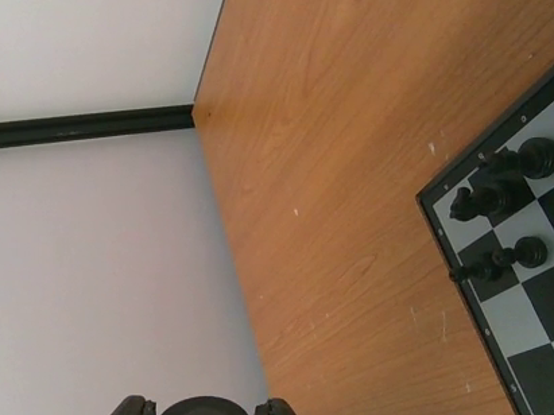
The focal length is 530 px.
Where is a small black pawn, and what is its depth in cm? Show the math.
Pixel: (529, 252)
Endpoints: (495, 251), (546, 251)
Size in pixels = 546 - 495 = 51 px
Physical size: about 2.4 cm
Distance = focal length * physical size / size in pixels = 530 * 2.4 / 51 = 24.9 cm
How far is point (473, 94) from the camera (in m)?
0.298
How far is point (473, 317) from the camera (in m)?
0.302
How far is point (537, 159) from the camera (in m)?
0.237
